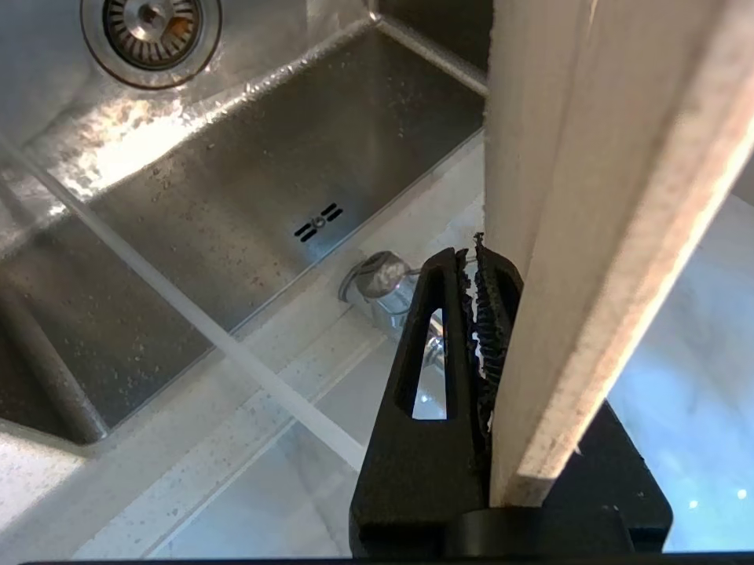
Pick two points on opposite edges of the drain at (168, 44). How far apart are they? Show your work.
True span: about 10.6 cm
Endpoints: (88, 44), (216, 44)
Span in the image = 216 - 88 = 128 px
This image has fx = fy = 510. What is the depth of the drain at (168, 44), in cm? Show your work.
Distance = focal length * true span / span in the image = 510 * 10.6 / 128 = 42.2 cm
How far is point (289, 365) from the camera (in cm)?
49.9
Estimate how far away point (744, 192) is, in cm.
63.3
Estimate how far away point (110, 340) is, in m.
0.414
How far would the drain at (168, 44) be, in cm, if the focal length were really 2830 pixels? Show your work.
Distance = focal length * true span / span in the image = 2830 * 10.6 / 128 = 234.4 cm
